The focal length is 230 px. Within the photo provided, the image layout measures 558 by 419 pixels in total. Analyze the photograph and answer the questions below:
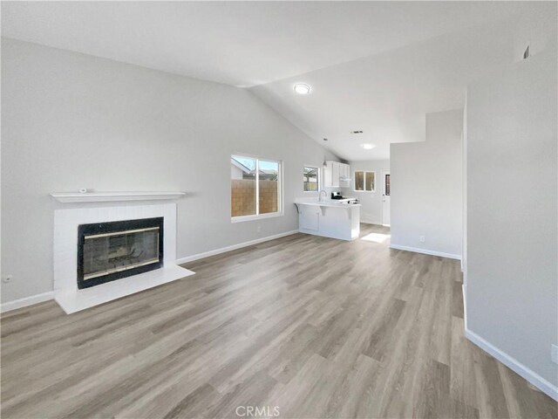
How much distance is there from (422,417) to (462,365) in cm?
67

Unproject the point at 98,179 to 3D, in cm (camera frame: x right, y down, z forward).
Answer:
(-233, -39, 303)

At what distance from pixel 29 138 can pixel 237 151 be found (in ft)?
9.61

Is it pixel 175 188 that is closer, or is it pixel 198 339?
pixel 198 339

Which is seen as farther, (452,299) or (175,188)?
(175,188)

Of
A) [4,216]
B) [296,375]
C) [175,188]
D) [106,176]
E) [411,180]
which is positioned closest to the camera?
[296,375]

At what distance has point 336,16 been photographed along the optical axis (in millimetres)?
2275

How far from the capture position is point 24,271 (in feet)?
8.36

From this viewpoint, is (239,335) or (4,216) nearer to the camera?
(239,335)

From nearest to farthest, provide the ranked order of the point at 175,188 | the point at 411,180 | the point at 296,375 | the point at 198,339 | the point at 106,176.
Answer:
the point at 296,375 < the point at 198,339 < the point at 106,176 < the point at 175,188 < the point at 411,180

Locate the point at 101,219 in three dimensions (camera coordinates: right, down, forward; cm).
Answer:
(-235, 13, 310)

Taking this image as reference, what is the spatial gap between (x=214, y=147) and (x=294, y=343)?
3542 mm

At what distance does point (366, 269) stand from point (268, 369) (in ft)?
8.27

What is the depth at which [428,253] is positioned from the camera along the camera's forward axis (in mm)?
4539

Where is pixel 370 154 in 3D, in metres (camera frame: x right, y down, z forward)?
(2.95, -1.75, 7.50)

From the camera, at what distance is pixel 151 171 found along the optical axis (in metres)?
3.51

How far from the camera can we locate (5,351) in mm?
1851

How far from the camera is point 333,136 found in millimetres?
6359

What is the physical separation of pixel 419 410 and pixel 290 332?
103cm

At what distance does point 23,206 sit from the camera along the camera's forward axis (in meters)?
2.53

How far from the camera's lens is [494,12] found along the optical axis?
209cm

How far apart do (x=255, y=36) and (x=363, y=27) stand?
1.17m

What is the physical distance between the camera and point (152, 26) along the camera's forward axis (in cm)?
240
